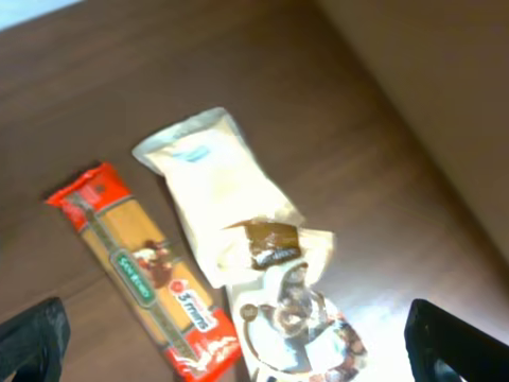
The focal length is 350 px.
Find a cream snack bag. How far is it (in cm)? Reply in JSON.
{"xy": [225, 192], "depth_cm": 47.9}
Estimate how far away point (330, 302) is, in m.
0.461
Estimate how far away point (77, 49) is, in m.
0.534
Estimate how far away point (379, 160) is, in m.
0.552
